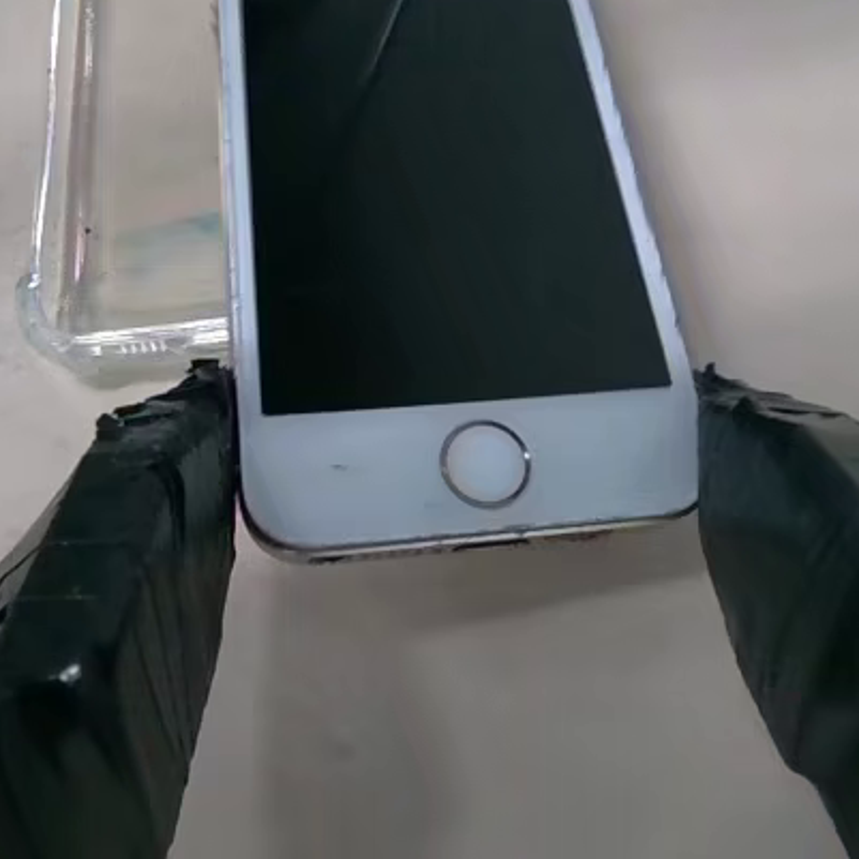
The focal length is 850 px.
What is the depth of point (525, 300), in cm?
10.8
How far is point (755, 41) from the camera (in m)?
0.134
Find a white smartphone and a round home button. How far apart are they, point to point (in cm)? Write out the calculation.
White smartphone: pixel (463, 367), depth ~ 10.4 cm
Round home button: pixel (487, 463), depth ~ 9.9 cm
Gap across the image ~ 1.1 cm
Depth gap = 10.4 - 9.9 = 0.5 cm
Distance = sqrt(gap across the image**2 + depth gap**2) = sqrt(1.1**2 + 0.5**2) = 1.2 cm
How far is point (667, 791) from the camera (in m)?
0.092
